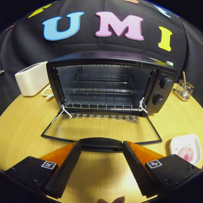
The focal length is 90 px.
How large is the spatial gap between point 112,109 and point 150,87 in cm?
12.5

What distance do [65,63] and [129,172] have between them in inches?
12.29

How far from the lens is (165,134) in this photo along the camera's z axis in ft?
0.716

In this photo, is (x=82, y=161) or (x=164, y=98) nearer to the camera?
(x=82, y=161)

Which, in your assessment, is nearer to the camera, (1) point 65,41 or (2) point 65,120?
(2) point 65,120

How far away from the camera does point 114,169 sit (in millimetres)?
149

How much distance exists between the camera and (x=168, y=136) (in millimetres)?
209

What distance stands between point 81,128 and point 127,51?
632mm

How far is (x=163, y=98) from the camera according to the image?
0.714 feet

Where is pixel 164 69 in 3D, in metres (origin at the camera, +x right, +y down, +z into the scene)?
(0.151, -0.090, 0.171)

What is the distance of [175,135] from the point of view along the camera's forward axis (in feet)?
0.668

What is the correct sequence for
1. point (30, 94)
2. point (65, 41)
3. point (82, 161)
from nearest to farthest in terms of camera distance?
point (82, 161) → point (30, 94) → point (65, 41)

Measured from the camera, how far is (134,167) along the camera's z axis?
0.237 ft

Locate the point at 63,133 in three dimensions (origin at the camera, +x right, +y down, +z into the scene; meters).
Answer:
(-0.105, 0.099, 0.227)

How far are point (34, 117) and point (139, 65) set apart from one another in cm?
37.5

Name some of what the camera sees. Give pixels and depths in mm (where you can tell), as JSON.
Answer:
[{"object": "food", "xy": [185, 153]}, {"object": "door handle", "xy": [100, 142]}, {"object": "worktop", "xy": [16, 132]}, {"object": "toaster oven door", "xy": [100, 128], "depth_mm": 244}]

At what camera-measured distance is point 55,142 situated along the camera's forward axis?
0.203 meters

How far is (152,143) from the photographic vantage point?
19.8cm
